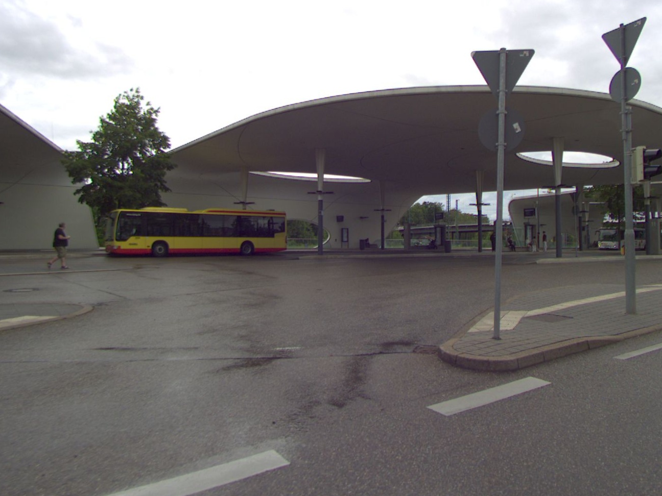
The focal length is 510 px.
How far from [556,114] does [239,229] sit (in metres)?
21.1

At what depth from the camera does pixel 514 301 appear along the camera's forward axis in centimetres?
1020

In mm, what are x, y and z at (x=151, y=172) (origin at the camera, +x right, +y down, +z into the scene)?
(-11528, -4656, 32470)

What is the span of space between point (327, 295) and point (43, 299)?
20.1 feet

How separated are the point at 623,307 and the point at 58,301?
10.9 meters

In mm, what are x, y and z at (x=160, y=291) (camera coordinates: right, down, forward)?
(-4211, 1014, 12622)

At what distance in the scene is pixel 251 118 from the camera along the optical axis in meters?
27.4

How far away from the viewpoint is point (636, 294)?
1057 centimetres

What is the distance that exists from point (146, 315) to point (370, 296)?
484 centimetres

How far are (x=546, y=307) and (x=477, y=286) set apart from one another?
3.94m

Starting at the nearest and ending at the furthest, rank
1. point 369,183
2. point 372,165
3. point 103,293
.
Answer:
point 103,293 → point 372,165 → point 369,183

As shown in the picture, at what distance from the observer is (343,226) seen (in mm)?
58761

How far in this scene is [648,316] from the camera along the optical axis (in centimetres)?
834

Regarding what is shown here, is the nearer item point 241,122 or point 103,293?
point 103,293

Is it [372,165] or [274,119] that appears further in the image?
[372,165]

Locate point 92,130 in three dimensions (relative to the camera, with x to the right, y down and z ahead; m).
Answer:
(-15.43, -7.30, 32.69)

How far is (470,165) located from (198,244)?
21251 millimetres

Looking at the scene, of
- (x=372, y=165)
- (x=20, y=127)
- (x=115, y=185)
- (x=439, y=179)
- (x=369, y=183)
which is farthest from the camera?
(x=369, y=183)

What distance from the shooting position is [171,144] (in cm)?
3446

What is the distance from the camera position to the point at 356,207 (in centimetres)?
5962

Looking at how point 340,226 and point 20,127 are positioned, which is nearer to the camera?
point 20,127

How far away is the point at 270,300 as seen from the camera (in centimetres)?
1092

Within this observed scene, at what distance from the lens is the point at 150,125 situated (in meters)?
33.8
